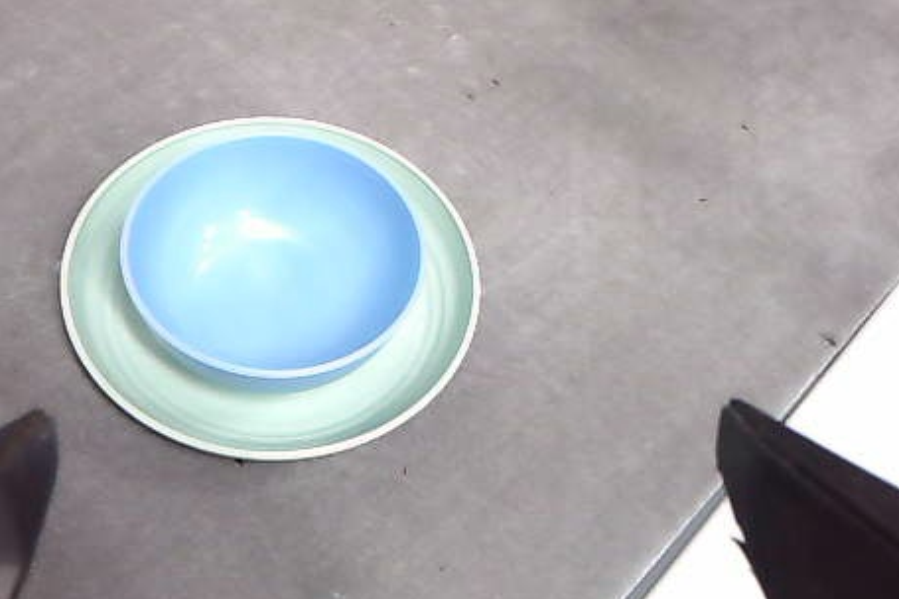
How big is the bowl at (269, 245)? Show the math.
True span ≈ 14.3 cm
Opposite edges: (121, 262), (418, 262)
Span in pixels = 418 - 121 = 297 px
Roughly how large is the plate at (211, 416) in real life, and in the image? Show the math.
True span ≈ 20.5 cm
Opposite edges: (62, 289), (480, 289)
Span in pixels = 480 - 62 = 418 px
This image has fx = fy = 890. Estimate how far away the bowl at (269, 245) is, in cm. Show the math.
Distance from the camera = focal length · true span / span in pixels = 890 · 14.3 / 297 = 42.9 cm
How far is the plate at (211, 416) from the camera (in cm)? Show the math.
Distance from the camera = focal length · true span / span in pixels = 890 · 20.5 / 418 = 43.6 cm
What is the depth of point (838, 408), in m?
0.465
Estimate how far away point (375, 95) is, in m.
0.557
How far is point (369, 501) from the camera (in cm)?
39.5
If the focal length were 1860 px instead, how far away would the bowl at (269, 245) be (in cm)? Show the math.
Distance from the camera = focal length · true span / span in pixels = 1860 · 14.3 / 297 = 89.6 cm
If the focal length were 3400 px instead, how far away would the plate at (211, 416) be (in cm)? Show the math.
Distance from the camera = focal length · true span / span in pixels = 3400 · 20.5 / 418 = 166.7 cm
